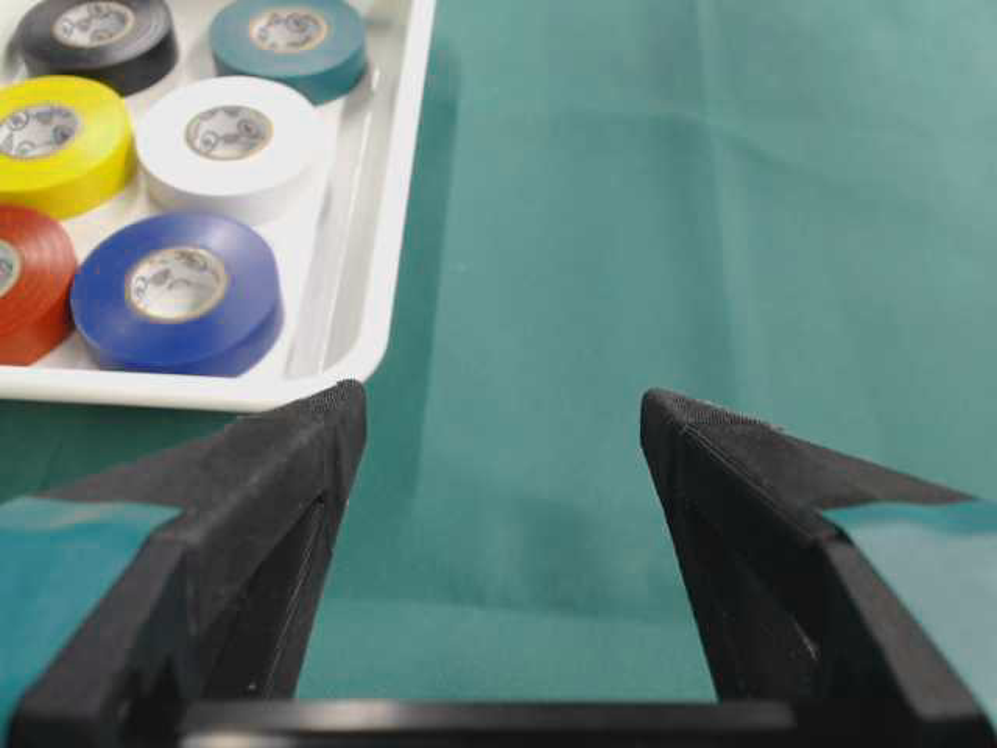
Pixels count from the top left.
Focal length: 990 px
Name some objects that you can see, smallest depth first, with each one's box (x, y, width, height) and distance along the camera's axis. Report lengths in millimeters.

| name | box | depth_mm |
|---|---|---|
| red tape roll | [0, 206, 76, 159] | 370 |
| blue tape roll | [70, 213, 214, 163] | 379 |
| white plastic tray | [0, 0, 436, 411] | 408 |
| yellow tape roll | [0, 76, 136, 142] | 409 |
| white tape roll | [137, 76, 185, 148] | 421 |
| black tape roll | [17, 0, 161, 97] | 457 |
| blue tape roll | [210, 0, 156, 104] | 464 |

